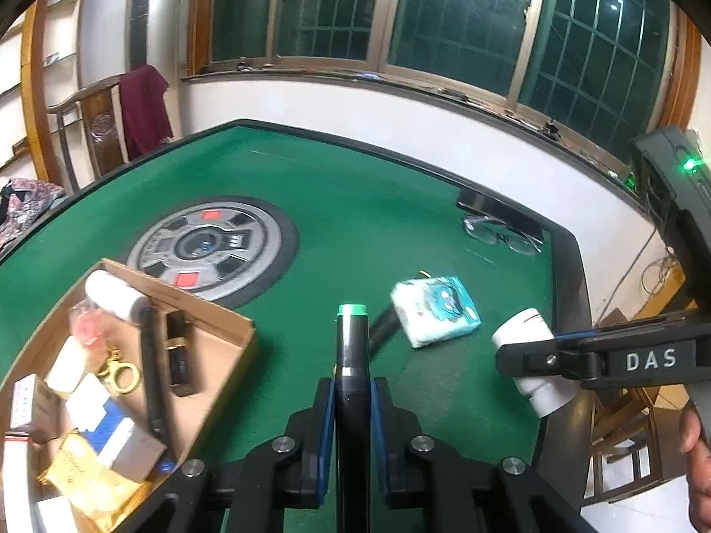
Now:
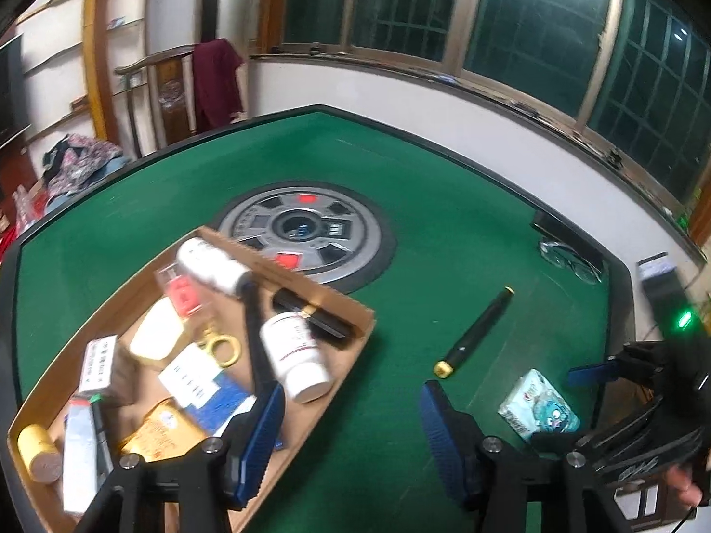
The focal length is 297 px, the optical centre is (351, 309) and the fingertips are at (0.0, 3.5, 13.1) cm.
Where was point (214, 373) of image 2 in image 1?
[101, 399]
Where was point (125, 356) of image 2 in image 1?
[45, 391]
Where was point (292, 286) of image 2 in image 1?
[183, 305]
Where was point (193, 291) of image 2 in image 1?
[93, 323]
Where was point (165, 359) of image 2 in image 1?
[73, 391]
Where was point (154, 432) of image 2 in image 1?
[66, 460]
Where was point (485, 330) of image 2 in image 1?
[397, 319]
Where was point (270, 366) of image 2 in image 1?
[162, 388]
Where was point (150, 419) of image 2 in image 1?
[63, 449]
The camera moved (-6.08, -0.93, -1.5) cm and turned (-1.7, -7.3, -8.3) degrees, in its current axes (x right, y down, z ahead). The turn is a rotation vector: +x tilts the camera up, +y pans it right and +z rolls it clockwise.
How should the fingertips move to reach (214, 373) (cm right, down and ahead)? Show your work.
Same point in image 1: (101, 399)
Lens distortion: too large to triangulate
Depth ≈ 16.8 cm
Right of the camera ≈ -8.6 cm
Down from the camera ≈ 4.0 cm
From the fingertips = (right, down, depth) - fingertips = (-8.6, 4.0, 16.8) - (0.0, 3.5, 13.1) = (-8.6, 0.5, 3.7) cm
Would closing now pinch that exact spot? no
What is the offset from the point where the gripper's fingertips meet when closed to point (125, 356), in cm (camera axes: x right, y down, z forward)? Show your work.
Same point in image 1: (45, 391)
Lens distortion: too large to triangulate
Depth ≈ 18.8 cm
Right of the camera ≈ -18.5 cm
Down from the camera ≈ 3.8 cm
From the fingertips = (right, down, depth) - fingertips = (-18.5, 3.8, 18.8) - (0.0, 3.5, 13.1) = (-18.5, 0.3, 5.7) cm
Would closing now pinch that exact spot? no
